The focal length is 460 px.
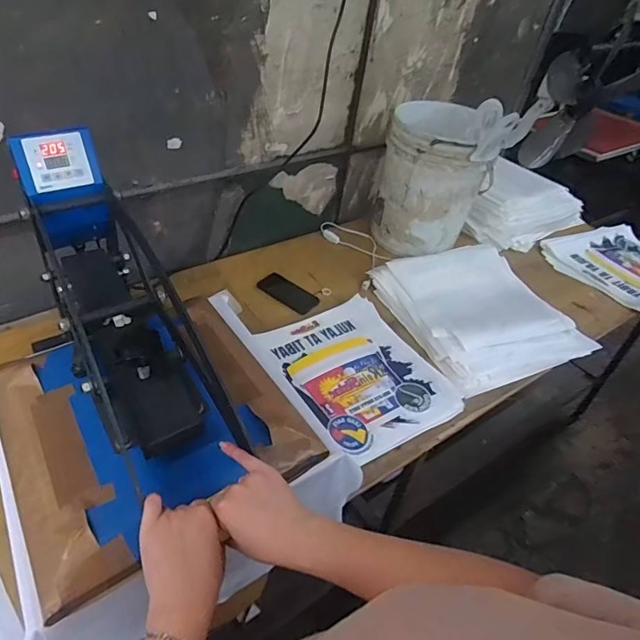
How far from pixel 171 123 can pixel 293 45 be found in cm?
35.3

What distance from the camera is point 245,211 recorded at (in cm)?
129.2

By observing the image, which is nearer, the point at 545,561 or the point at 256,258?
the point at 256,258

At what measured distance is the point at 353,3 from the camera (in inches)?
42.58

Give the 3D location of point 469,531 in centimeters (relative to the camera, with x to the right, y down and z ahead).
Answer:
(48.9, 70.2, 164.0)

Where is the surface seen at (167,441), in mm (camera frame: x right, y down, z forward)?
(-196, 154, 574)

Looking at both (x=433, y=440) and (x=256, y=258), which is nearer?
(x=433, y=440)

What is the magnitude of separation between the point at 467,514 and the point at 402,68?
1481 millimetres

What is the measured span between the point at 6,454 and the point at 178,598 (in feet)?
1.214

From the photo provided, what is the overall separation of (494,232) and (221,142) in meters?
0.932

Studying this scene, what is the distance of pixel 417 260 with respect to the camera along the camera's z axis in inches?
52.41

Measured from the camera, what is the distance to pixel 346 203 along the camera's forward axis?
5.099 ft

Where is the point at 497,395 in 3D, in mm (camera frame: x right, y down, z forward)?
(374, 159, 1037)

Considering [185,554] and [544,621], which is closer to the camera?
[544,621]

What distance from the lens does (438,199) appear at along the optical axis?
1281 millimetres

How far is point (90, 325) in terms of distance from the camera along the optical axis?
2.210 ft

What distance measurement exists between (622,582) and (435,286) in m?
1.245

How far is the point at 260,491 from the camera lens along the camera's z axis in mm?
482

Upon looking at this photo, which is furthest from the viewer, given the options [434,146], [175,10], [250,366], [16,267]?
[434,146]

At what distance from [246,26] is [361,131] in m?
0.512

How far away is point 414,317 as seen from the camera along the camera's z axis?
1.179 m

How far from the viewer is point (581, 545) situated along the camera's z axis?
1734 millimetres

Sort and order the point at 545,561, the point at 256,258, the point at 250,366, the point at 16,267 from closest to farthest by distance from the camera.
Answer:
the point at 250,366
the point at 16,267
the point at 256,258
the point at 545,561
